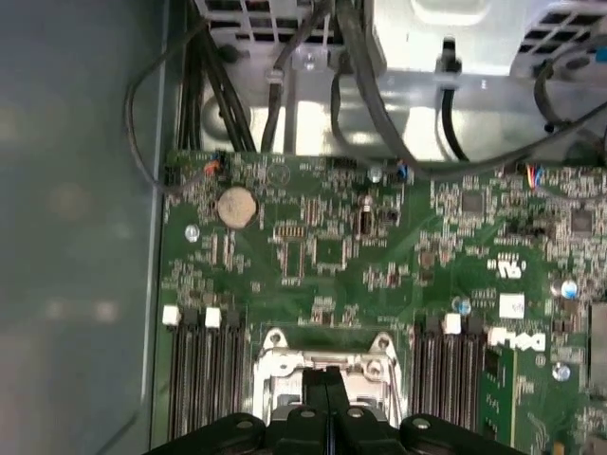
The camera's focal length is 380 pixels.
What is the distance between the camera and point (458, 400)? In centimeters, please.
about 18.9 centimeters
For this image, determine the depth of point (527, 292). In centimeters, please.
about 19.5 centimeters
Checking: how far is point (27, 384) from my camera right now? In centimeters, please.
about 10.9 centimeters
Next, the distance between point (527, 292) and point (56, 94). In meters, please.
about 0.223 meters
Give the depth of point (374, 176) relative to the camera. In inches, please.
about 7.8 inches
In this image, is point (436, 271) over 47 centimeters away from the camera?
no
